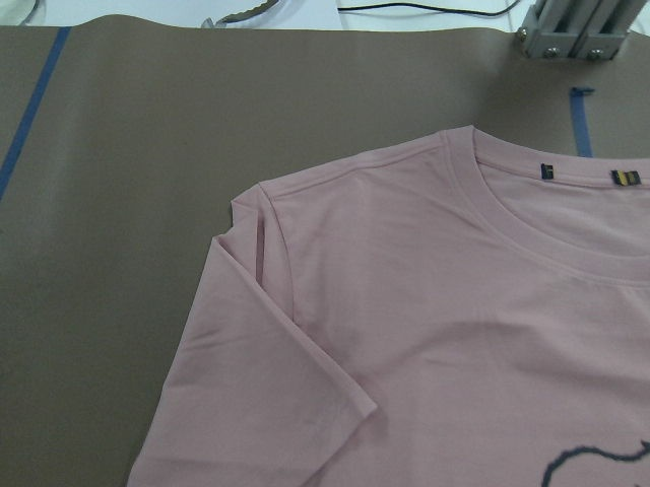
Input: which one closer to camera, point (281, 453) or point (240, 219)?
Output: point (281, 453)
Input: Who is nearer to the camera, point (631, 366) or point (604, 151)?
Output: point (631, 366)
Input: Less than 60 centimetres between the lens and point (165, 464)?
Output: yes
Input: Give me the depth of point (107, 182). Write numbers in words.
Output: thirty-two centimetres
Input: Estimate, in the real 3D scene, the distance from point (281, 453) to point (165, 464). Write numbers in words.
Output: six centimetres
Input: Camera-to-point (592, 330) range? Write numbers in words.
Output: twenty-seven centimetres
